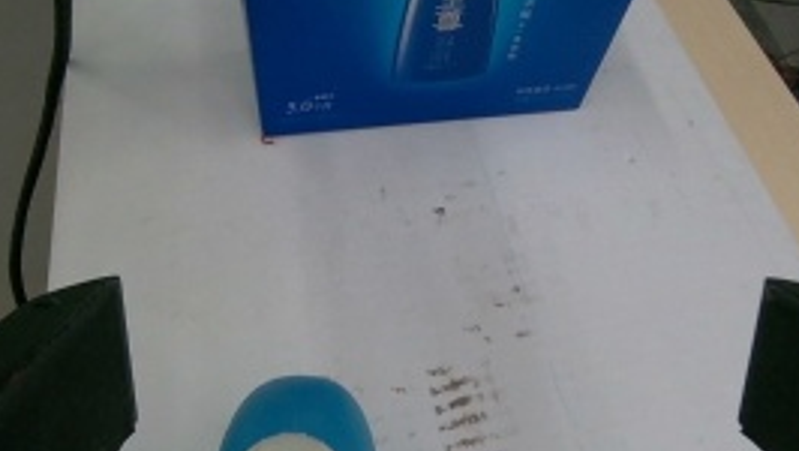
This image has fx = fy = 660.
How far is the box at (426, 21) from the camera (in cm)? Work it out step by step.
True size ≈ 24.3 cm
Edges: (247, 21), (620, 21)
Size in pixels = 620 - 247 = 373 px
Distance = focal length * true size / size in pixels = 660 * 24.3 / 373 = 43.0 cm
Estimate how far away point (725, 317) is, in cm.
42.3
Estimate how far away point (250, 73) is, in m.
0.509
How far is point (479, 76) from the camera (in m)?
0.457
